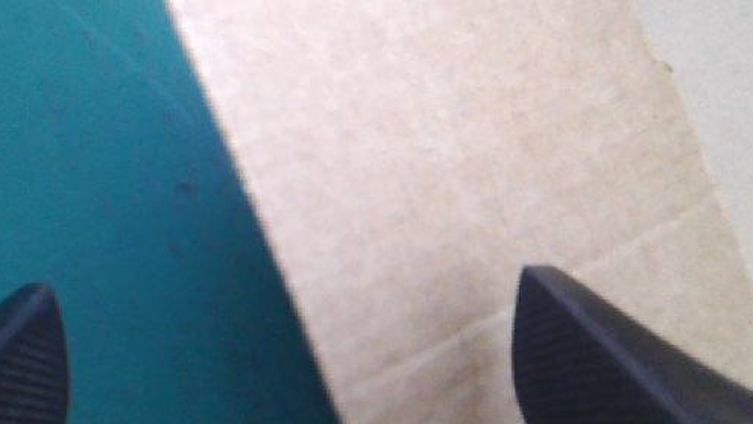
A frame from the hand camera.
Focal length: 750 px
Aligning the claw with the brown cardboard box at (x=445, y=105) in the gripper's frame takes 2.8 centimetres to the right and 2.9 centimetres up.
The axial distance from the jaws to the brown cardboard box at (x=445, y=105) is 2.5 centimetres.
